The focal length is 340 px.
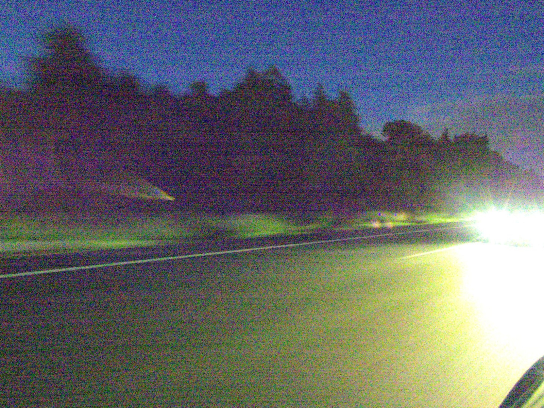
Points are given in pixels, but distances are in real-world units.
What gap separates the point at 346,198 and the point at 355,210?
167 centimetres

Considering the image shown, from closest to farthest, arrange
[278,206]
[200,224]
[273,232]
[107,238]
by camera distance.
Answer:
[107,238] < [200,224] < [273,232] < [278,206]

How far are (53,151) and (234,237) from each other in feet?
28.0

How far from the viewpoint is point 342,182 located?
27.1 meters

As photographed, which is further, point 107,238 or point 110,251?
point 107,238

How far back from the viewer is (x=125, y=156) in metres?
16.7

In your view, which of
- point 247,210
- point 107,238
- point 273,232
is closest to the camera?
point 107,238

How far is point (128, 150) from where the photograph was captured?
682 inches

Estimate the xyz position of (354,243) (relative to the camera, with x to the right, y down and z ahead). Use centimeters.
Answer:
(301, 138, 1229)

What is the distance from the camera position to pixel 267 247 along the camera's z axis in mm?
11138

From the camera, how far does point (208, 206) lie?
58.9ft

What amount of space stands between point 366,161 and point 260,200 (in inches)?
607

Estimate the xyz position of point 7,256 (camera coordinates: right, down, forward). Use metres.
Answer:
(-7.17, 1.38, 9.13)

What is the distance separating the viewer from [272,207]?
824 inches

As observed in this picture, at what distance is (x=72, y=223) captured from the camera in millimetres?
11353

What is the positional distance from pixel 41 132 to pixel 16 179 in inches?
171

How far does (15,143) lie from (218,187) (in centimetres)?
988

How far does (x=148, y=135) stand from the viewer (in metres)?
20.0

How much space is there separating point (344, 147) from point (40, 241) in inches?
982

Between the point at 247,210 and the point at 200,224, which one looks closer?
the point at 200,224

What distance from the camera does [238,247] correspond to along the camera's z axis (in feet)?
36.9

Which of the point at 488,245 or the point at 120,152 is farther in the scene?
the point at 120,152

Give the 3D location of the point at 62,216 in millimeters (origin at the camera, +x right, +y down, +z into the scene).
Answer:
(-8276, 482, 13317)
